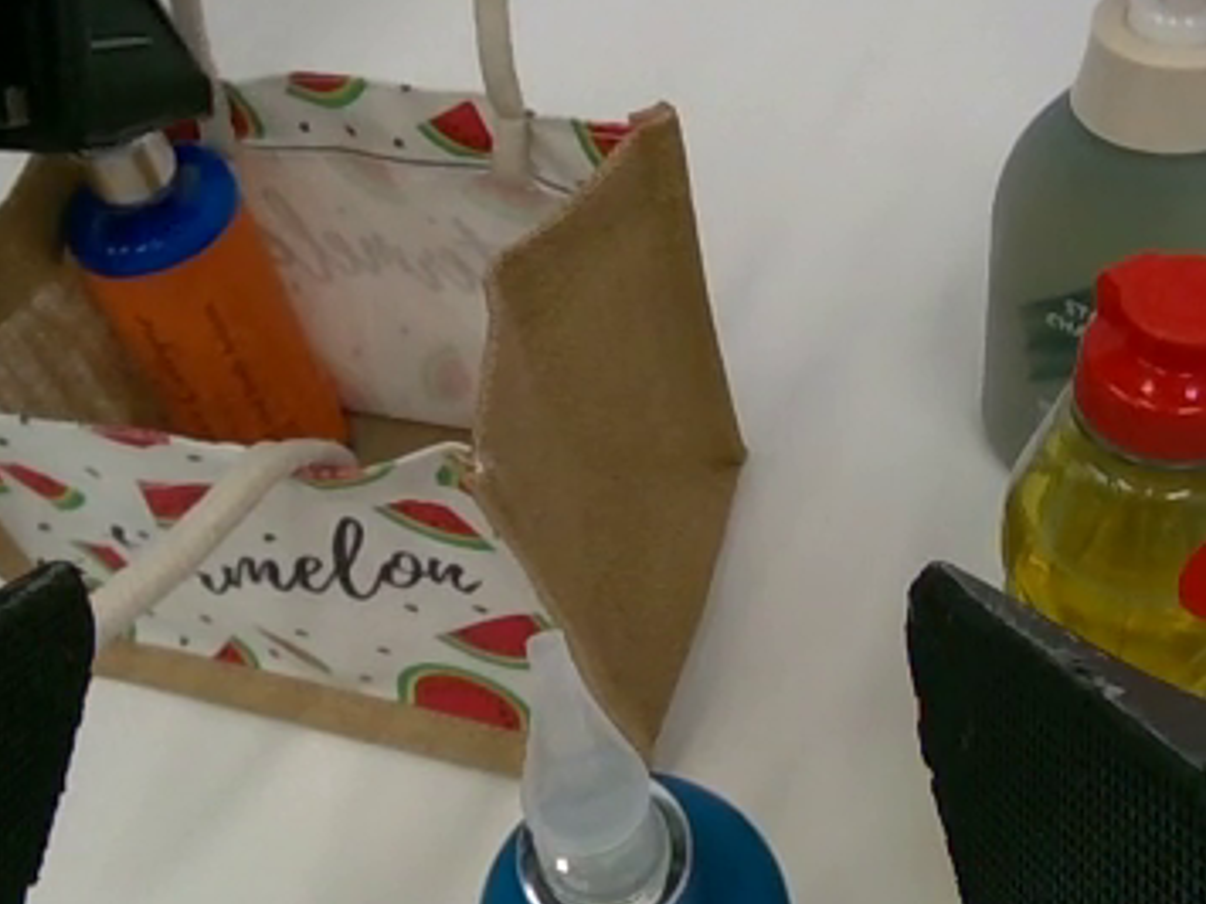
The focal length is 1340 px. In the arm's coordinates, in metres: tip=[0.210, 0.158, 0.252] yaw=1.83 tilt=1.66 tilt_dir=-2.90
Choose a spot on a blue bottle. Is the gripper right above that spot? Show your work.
Blue bottle: pixel (636, 902)
Spot straight below the gripper: (598, 874)
Gap right in the image ≈ 0.004 m
Gap up in the image ≈ 0.001 m
Image right, in the arm's axes = (cos(yaw), sin(yaw)) = (cos(1.83), sin(1.83)) = (-0.256, 0.967)
Image up, in the arm's axes = (-sin(yaw), cos(yaw)) = (-0.967, -0.256)
Move = gap right · image right + gap up · image up = 0.004 · (-0.256, 0.967) + 0.001 · (-0.967, -0.256) = (-0.002, 0.004) m
New position = tip + move = (0.210, 0.158) + (-0.002, 0.004) = (0.208, 0.162) m
Distance to move = √((-0.002)² + 0.004²) = 0.004 m
Lined up (within 0.02 m)? 0.004 < 0.02, so yes
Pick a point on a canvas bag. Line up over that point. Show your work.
Canvas bag: pixel (521, 256)
Spot straight below the gripper: (598, 874)
Gap right in the image ≈ -0.015 m
Gap up in the image ≈ 0.169 m
Image right, in the arm's axes = (cos(yaw), sin(yaw)) = (cos(1.83), sin(1.83)) = (-0.256, 0.967)
Image up, in the arm's axes = (-sin(yaw), cos(yaw)) = (-0.967, -0.256)
Move = gap right · image right + gap up · image up = -0.015 · (-0.256, 0.967) + 0.169 · (-0.967, -0.256) = (-0.160, -0.058) m
New position = tip + move = (0.210, 0.158) + (-0.160, -0.058) = (0.050, 0.100) m
Distance to move = √((-0.160)² + (-0.058)²) = 0.170 m
Lined up already (within 0.02 m)? 0.170 ≥ 0.02, so no
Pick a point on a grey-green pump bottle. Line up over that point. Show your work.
Grey-green pump bottle: pixel (1173, 151)
Spot straight below the gripper: (598, 874)
Gap right in the image ≈ 0.145 m
Gap up in the image ≈ 0.182 m
Image right, in the arm's axes = (cos(yaw), sin(yaw)) = (cos(1.83), sin(1.83)) = (-0.256, 0.967)
Image up, in the arm's axes = (-sin(yaw), cos(yaw)) = (-0.967, -0.256)
Move = gap right · image right + gap up · image up = 0.145 · (-0.256, 0.967) + 0.182 · (-0.967, -0.256) = (-0.213, 0.094) m
New position = tip + move = (0.210, 0.158) + (-0.213, 0.094) = (-0.003, 0.252) m
Distance to move = √((-0.213)² + 0.094²) = 0.233 m
Lined up already (within 0.02 m)? 0.233 ≥ 0.02, so no
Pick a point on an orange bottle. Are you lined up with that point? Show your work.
Orange bottle: pixel (168, 246)
Spot straight below the gripper: (598, 874)
Gap right in the image ≈ -0.129 m
Gap up in the image ≈ 0.225 m
Image right, in the arm's axes = (cos(yaw), sin(yaw)) = (cos(1.83), sin(1.83)) = (-0.256, 0.967)
Image up, in the arm's axes = (-sin(yaw), cos(yaw)) = (-0.967, -0.256)
Move = gap right · image right + gap up · image up = -0.129 · (-0.256, 0.967) + 0.225 · (-0.967, -0.256) = (-0.185, -0.182) m
New position = tip + move = (0.210, 0.158) + (-0.185, -0.182) = (0.025, -0.024) m
Distance to move = √((-0.185)² + (-0.182)²) = 0.260 m
Lined up (within 0.02 m)? 0.260 ≥ 0.02, so no
